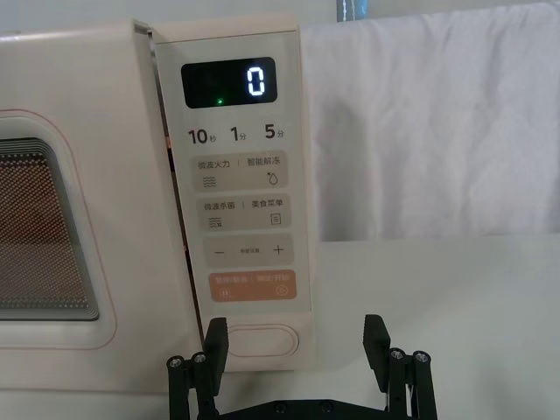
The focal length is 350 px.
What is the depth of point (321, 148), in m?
0.541
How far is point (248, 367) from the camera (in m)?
0.259
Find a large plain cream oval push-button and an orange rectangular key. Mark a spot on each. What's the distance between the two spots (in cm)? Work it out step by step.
Large plain cream oval push-button: pixel (261, 340), depth ≈ 25.0 cm
Orange rectangular key: pixel (252, 286), depth ≈ 23.5 cm
Gap in the image plane ≈ 4.3 cm
Depth gap = 25.0 - 23.5 = 1.5 cm
Straight-line distance = √(gap in the image plane² + depth gap²) = √(4.3² + 1.5²) = 4.6 cm
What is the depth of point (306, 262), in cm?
22.8
